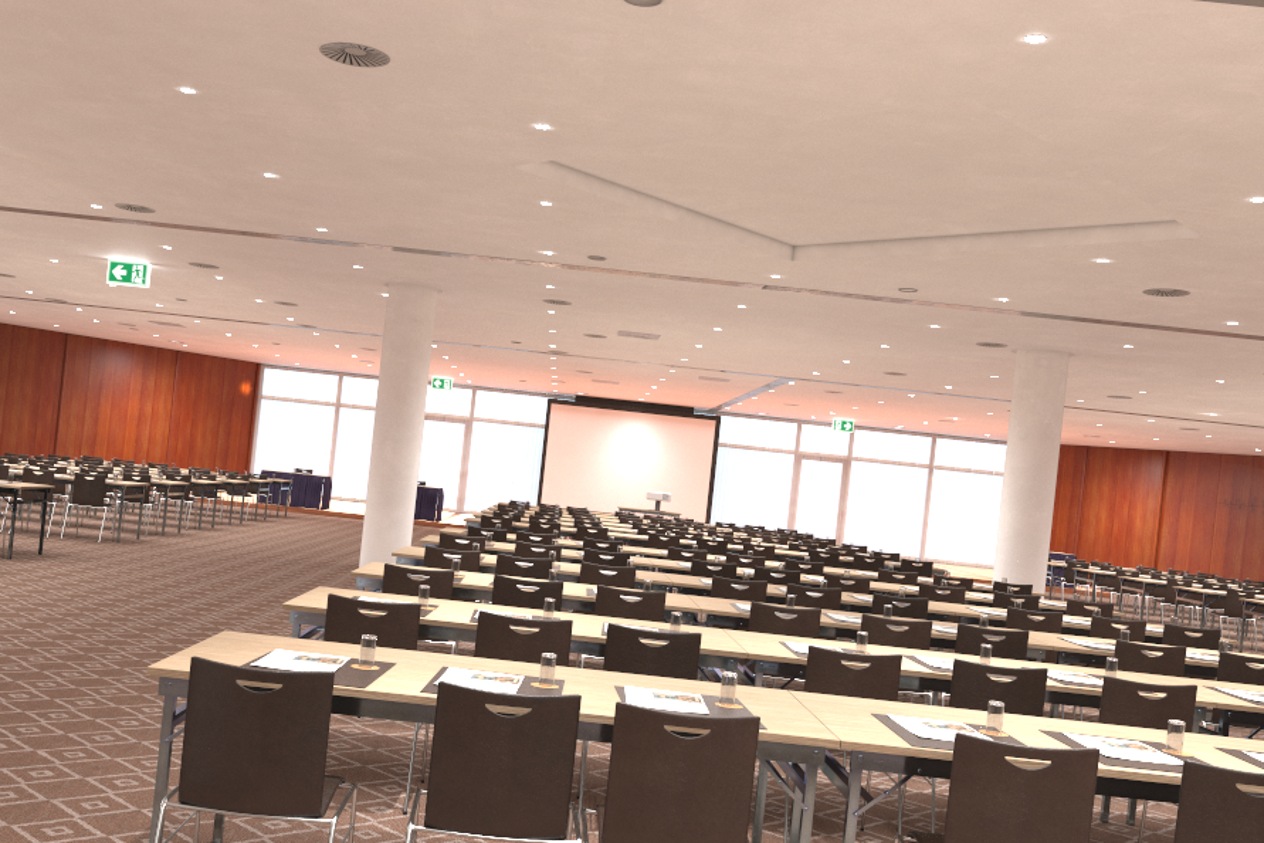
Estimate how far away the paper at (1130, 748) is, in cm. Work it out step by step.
Edges: (1065, 734), (1181, 764)
Physical size ≈ 42.7 cm
Size in the image = √((1181 - 1065)² + (764 - 734)²) = 120 px
Focal length ≈ 1260 px
Distance = focal length × physical size / size in the image = 1260 × 42.7 / 120 = 448.4 cm
